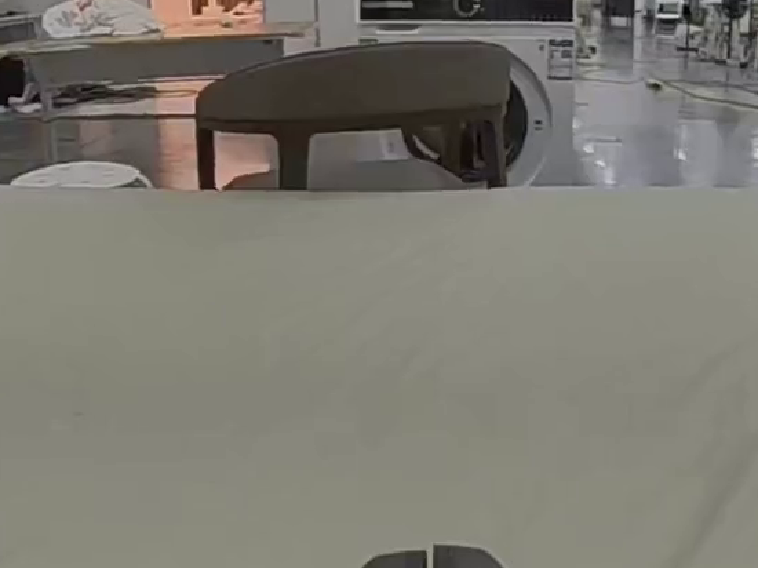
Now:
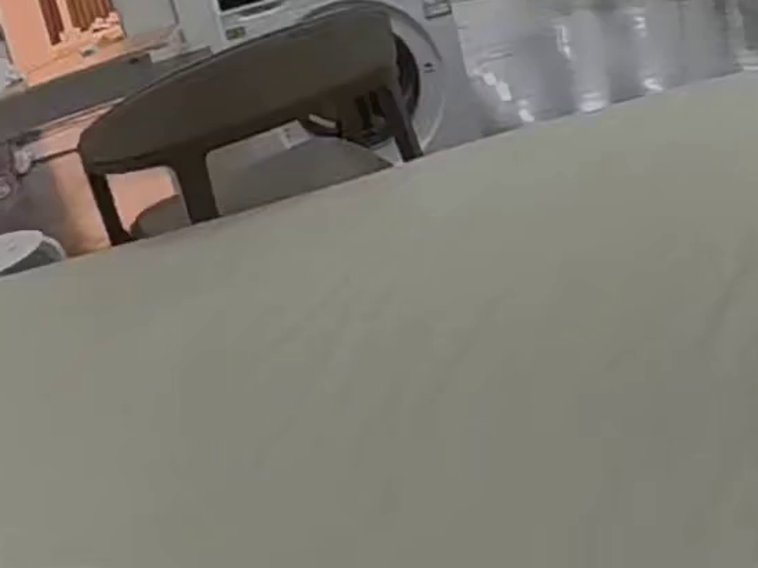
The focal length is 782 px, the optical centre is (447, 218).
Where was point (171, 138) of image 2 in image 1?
[281, 113]
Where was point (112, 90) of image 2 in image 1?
[239, 59]
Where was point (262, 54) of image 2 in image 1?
[384, 58]
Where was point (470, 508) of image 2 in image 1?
[440, 449]
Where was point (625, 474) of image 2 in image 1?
[581, 459]
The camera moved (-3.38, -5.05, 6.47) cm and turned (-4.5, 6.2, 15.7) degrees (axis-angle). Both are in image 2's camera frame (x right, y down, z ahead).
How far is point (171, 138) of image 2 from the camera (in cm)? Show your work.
Same point in image 1: (281, 113)
Lens distortion: too large to triangulate
Estimated depth ≈ 111.5 cm
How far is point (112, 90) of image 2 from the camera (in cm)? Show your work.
Same point in image 1: (239, 59)
Lens distortion: too large to triangulate
Estimated depth ≈ 189.8 cm
